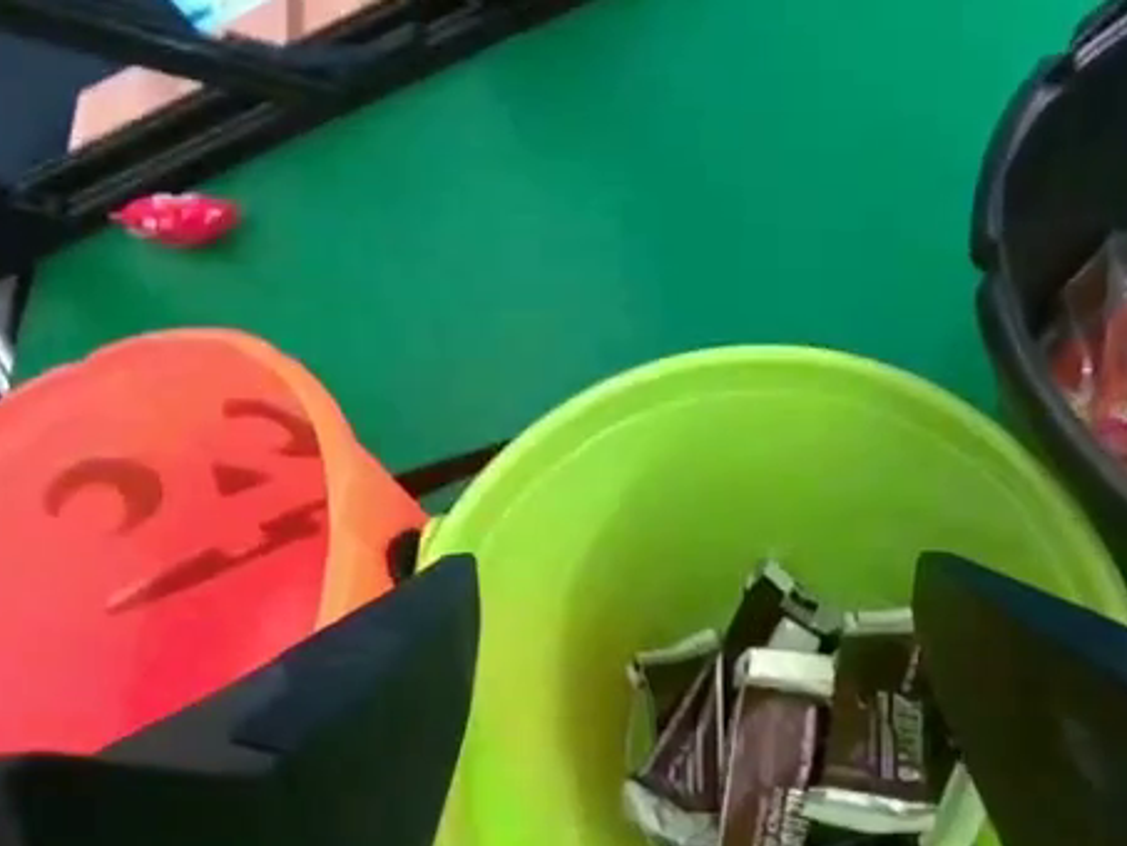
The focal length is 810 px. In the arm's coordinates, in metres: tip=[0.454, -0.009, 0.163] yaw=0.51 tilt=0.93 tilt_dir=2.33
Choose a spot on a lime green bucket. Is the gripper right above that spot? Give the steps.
Lime green bucket: at (745, 456)
Where the gripper would land: (824, 753)
Gap right in the image ≈ -0.007 m
Gap up in the image ≈ 0.067 m
Image right, in the arm's axes = (cos(yaw), sin(yaw)) = (cos(0.51), sin(0.51)) = (0.873, 0.488)
Image up, in the arm's axes = (-sin(yaw), cos(yaw)) = (-0.488, 0.873)
Move = gap right * image right + gap up * image up = -0.007 * (0.873, 0.488) + 0.067 * (-0.488, 0.873) = (-0.039, 0.055) m
Goal = tip + move = (0.454, -0.009) + (-0.039, 0.055) = (0.415, 0.046) m
Distance to move = sqrt((-0.039)^2 + 0.055^2) = 0.067 m
Lined up (within 0.02 m)? 0.067 >= 0.02, so no
